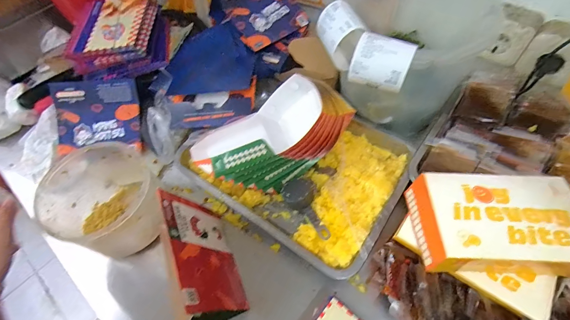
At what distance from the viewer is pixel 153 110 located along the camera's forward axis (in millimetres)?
585

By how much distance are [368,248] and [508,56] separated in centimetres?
41.9

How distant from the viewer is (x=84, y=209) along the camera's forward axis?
0.55 meters

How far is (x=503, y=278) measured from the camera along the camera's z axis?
356mm

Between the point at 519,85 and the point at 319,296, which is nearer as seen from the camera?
the point at 319,296

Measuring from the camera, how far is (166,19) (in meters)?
0.76

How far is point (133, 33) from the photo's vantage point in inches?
24.15

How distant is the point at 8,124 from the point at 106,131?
290 mm

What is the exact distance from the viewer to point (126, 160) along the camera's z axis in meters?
0.54

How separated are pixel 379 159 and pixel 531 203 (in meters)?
0.24

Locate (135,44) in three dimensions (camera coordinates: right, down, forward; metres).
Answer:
(-0.311, -0.240, 0.614)

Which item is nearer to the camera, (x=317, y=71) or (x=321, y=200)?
(x=321, y=200)

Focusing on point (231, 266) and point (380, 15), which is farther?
point (380, 15)

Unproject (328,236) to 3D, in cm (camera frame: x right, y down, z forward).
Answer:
(7.0, 12.4, 47.9)

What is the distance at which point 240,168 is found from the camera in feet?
1.65

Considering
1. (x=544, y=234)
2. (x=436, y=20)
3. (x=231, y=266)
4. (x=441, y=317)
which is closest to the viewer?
(x=544, y=234)

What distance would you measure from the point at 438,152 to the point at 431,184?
0.20m

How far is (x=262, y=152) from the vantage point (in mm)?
499

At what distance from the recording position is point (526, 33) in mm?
482

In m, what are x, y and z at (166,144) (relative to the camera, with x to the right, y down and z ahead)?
(-0.240, -0.031, 0.601)

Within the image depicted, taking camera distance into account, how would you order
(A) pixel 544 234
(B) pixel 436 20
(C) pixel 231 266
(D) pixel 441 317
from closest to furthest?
(A) pixel 544 234
(D) pixel 441 317
(C) pixel 231 266
(B) pixel 436 20

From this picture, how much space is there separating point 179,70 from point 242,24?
17.4cm

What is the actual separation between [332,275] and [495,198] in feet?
0.81
